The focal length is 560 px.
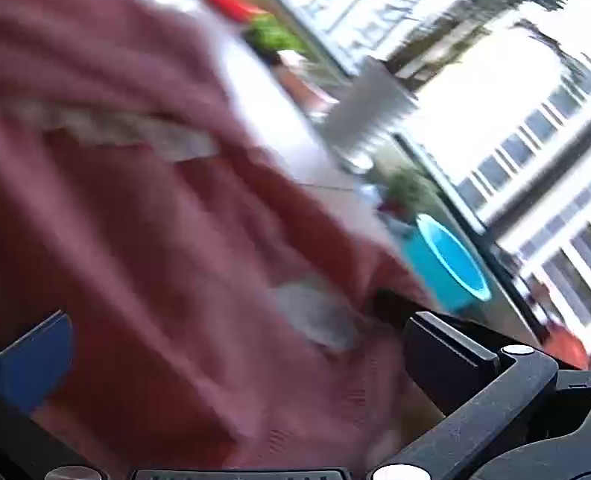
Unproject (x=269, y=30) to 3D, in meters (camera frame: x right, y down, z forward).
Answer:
(-0.113, -0.996, 2.536)

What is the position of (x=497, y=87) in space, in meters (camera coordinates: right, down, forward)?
(0.818, -0.586, 2.068)

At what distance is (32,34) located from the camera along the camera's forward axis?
237 millimetres

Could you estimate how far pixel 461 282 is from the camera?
1.743m

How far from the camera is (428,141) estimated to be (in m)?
2.266

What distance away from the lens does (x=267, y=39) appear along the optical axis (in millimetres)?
2506

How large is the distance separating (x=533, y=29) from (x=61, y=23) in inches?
79.82

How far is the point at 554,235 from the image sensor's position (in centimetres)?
199.2

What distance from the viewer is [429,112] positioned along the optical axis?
2.241m

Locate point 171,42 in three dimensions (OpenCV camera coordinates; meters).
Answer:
(-0.080, -0.130, 0.344)

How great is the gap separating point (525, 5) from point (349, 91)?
0.775 meters

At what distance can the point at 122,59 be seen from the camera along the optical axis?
28.1cm

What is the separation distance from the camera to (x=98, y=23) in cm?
29.9

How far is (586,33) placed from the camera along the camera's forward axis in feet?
5.877
